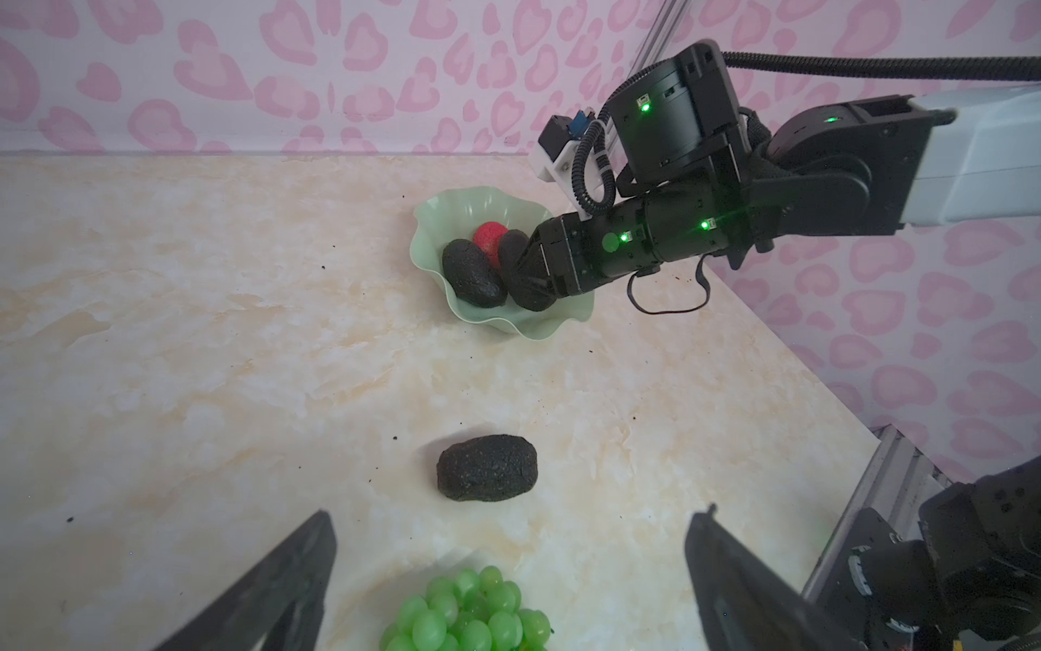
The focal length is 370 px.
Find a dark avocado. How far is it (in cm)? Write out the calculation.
Position in the image: (479, 286)
Edges: (450, 242), (492, 307)
Span in pixels = sqrt((492 - 450)**2 + (307 - 242)**2) = 77 px
Real span ~ 8.4 cm
Distance from the camera = focal length * real span / span in pixels = 370 * 8.4 / 77 = 40.4 cm
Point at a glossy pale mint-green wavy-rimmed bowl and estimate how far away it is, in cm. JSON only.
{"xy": [457, 211], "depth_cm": 46.2}
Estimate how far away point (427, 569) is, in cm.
27.1
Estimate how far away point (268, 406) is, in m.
0.301
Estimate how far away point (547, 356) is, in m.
0.432
